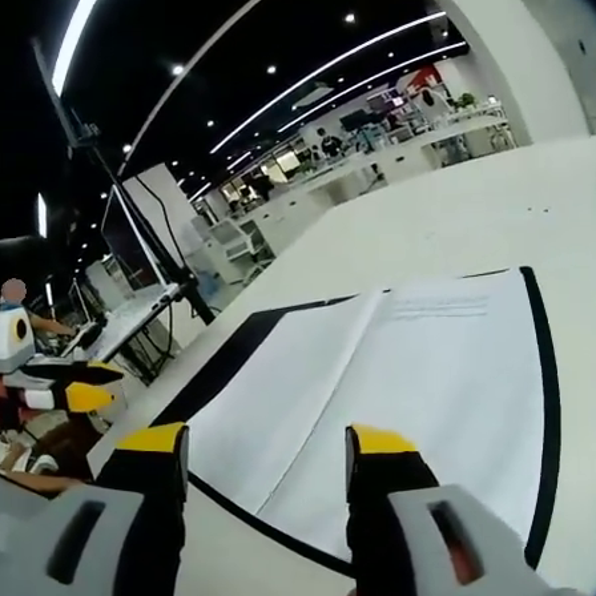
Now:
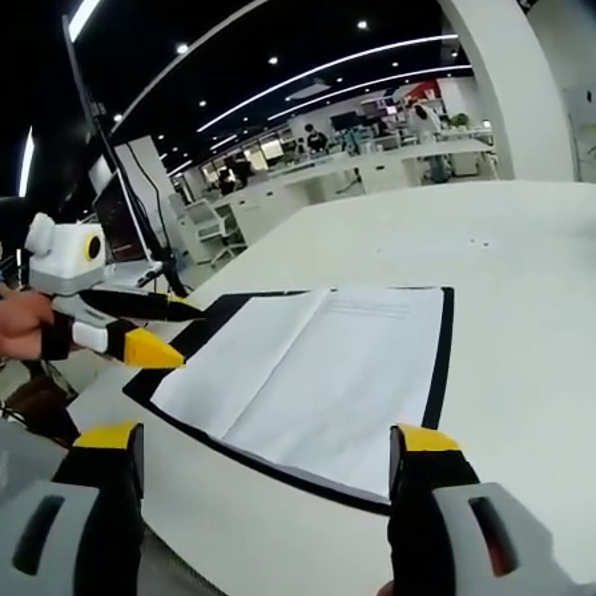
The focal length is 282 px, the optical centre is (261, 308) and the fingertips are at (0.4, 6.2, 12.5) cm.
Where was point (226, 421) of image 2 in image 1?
[270, 478]
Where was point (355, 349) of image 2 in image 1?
[435, 362]
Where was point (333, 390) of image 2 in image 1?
[417, 417]
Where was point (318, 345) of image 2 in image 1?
[383, 363]
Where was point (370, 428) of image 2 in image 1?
[489, 463]
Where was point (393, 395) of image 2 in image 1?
[501, 414]
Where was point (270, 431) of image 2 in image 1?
[325, 499]
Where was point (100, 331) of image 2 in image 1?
[46, 393]
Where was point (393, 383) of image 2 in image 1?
[496, 397]
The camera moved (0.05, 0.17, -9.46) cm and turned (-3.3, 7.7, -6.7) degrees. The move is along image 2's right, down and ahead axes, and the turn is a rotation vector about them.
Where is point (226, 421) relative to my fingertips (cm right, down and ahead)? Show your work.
In image 1: (270, 478)
Lens distortion: too large to triangulate
Depth ~ 30.2 cm
Right of the camera ~ -3.9 cm
Down from the camera ~ 12.8 cm
Offset = (right, down, depth) - fingertips = (-3.9, 12.8, 30.2) - (0.4, 6.2, 12.5) = (-4.3, 6.6, 17.7) cm
Between the fingers? no
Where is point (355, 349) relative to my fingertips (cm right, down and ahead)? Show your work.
In image 1: (435, 362)
Lens distortion: too large to triangulate
Depth ~ 31.9 cm
Right of the camera ~ 11.2 cm
Down from the camera ~ 4.8 cm
Offset = (right, down, depth) - fingertips = (11.2, 4.8, 31.9) - (0.4, 6.2, 12.5) = (10.8, -1.4, 19.4) cm
Between the fingers? no
